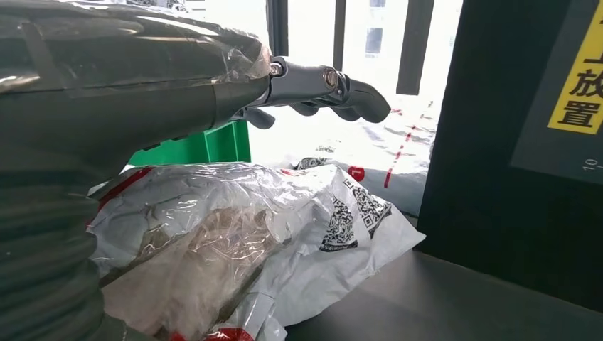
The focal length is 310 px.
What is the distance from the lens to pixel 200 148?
14.25 inches
